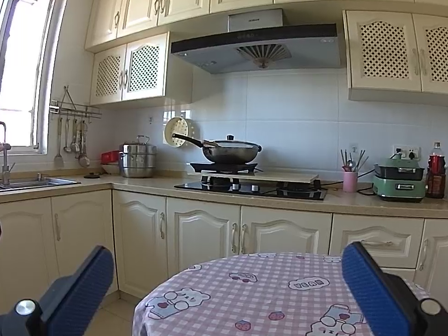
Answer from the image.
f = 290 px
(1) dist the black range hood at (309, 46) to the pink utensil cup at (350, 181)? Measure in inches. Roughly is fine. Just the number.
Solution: 30
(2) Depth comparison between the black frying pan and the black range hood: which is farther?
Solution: black frying pan
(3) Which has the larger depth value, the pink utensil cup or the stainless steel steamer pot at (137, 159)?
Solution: stainless steel steamer pot
